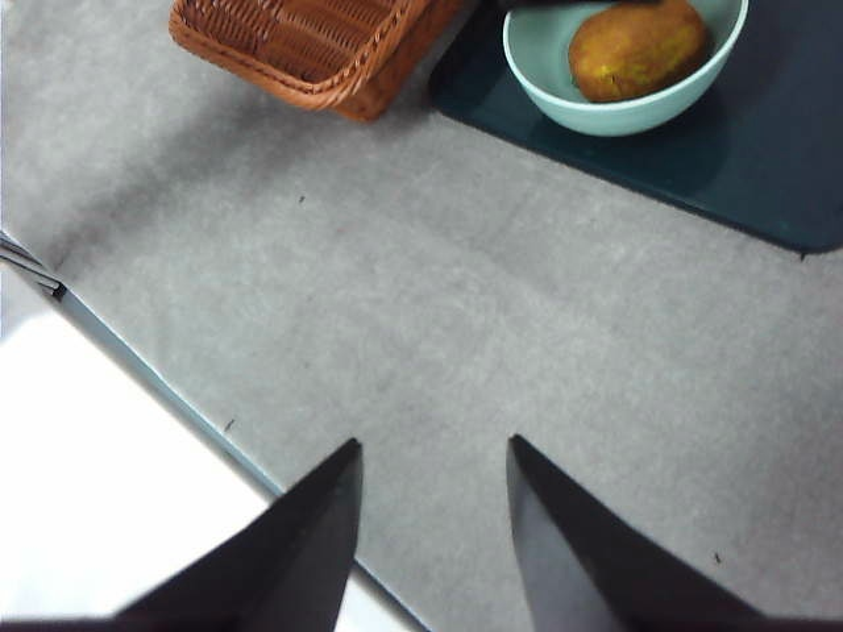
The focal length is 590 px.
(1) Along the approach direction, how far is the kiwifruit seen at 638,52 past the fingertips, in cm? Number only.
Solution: 22.8
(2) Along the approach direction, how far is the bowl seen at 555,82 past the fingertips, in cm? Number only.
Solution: 26.9
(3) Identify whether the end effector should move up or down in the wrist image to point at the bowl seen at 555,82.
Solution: up
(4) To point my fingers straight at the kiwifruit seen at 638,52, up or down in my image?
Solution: up
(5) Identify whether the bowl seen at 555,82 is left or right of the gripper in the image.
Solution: right
